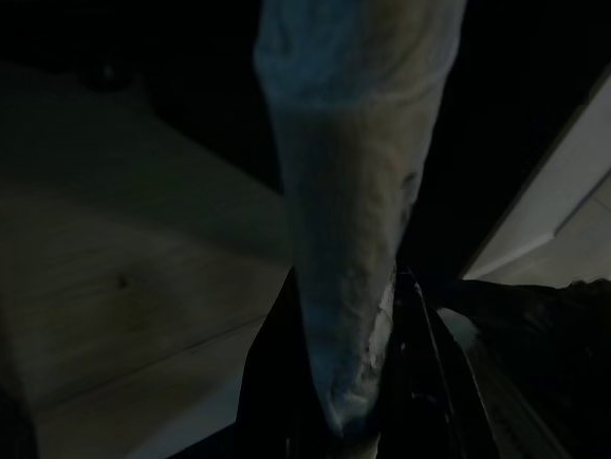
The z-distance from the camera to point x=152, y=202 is 100.2 centimetres.
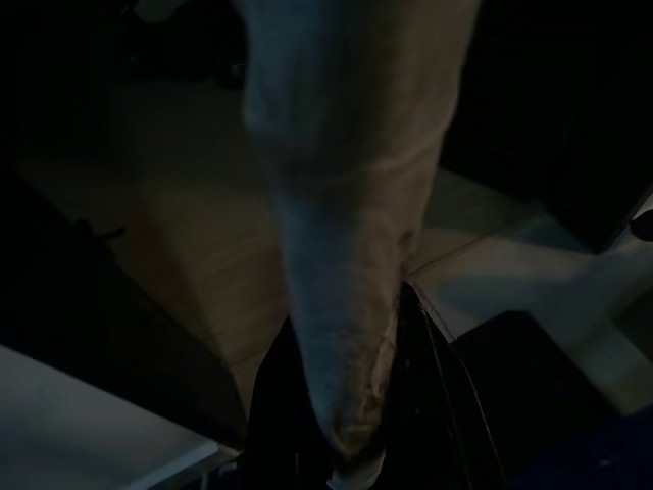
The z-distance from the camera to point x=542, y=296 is 80.7 centimetres.
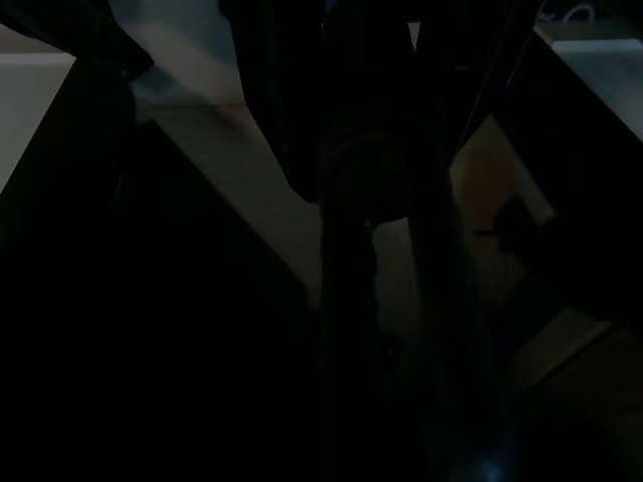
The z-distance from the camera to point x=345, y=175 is 6.8 centimetres.
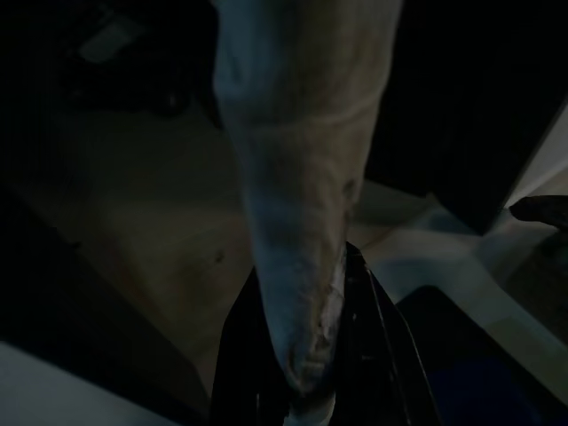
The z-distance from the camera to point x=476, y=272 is 84.2 centimetres.
